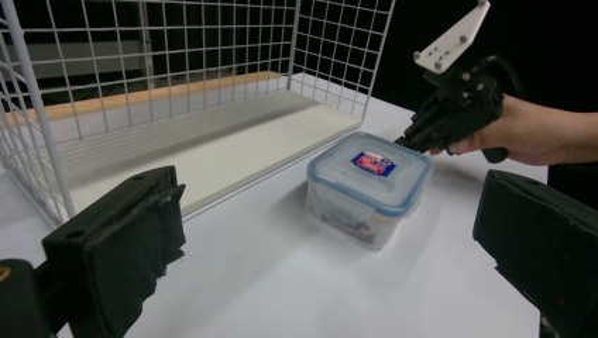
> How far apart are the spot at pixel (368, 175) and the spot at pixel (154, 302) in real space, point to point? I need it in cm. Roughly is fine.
18 centimeters
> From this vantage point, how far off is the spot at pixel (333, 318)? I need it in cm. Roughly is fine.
20 centimeters
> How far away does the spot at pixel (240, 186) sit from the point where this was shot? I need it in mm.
299 millimeters
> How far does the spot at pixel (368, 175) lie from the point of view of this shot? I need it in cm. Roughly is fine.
26 centimeters
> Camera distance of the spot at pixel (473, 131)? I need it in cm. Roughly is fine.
31 centimeters
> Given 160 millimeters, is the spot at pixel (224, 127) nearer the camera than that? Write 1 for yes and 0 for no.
0
